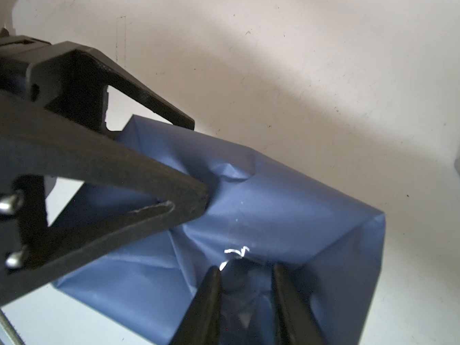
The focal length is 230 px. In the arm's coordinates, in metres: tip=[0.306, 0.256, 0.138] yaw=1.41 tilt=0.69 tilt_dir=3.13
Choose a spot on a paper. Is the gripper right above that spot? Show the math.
Paper: at (284, 218)
Spot straight below the gripper: (244, 280)
Error right in the picture ≈ 0.017 m
Error up in the picture ≈ 0.023 m
Picture right, in the arm's axes = (cos(yaw), sin(yaw)) = (cos(1.41), sin(1.41)) = (0.160, 0.987)
Picture up, in the arm's axes = (-sin(yaw), cos(yaw)) = (-0.987, 0.160)
Move = error right · picture right + error up · picture up = 0.017 · (0.160, 0.987) + 0.023 · (-0.987, 0.160) = (-0.020, 0.020) m
Goal = tip + move = (0.306, 0.256) + (-0.020, 0.020) = (0.286, 0.276) m
Length of the move = √((-0.020)² + 0.020²) = 0.028 m
Lined up (within 0.02 m)? 0.028 ≥ 0.02, so no
